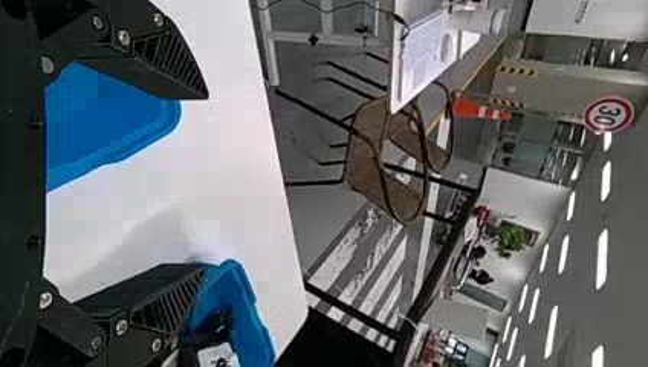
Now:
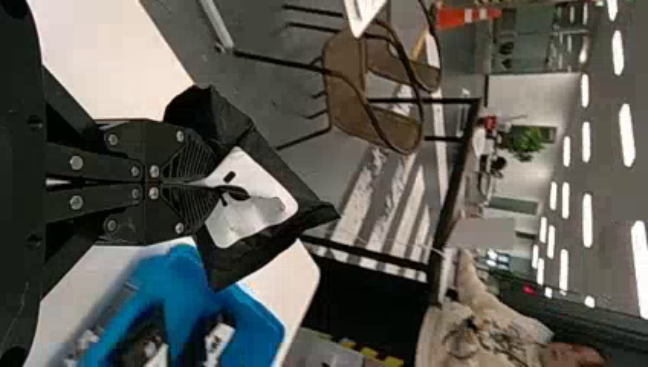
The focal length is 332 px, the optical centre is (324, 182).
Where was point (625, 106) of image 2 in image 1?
[605, 231]
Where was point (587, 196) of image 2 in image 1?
[556, 308]
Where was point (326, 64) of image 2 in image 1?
[355, 125]
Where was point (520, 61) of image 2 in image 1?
[518, 163]
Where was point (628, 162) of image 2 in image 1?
[598, 285]
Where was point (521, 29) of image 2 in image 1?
[525, 135]
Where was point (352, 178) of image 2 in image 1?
[342, 230]
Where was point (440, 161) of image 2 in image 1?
[425, 235]
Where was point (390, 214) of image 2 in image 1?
[366, 274]
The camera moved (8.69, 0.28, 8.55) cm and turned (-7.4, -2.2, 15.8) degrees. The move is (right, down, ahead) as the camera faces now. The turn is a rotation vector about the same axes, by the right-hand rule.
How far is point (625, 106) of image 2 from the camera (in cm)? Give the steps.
Same point in image 1: (605, 231)
Lens distortion: small
Without the rotation = (605, 231) rotated by (7.4, 2.2, -15.8) degrees = (626, 106)
Disparity in x = 626 - 625 = 1 px, too small to triangulate
Estimated depth ≈ 535.7 cm
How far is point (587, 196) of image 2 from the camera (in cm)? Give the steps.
Same point in image 1: (556, 308)
Lens distortion: small
Without the rotation = (556, 308) rotated by (7.4, 2.2, -15.8) degrees = (589, 196)
Disparity in x = 589 - 587 = 2 px, too small to triangulate
Estimated depth ≈ 646.7 cm
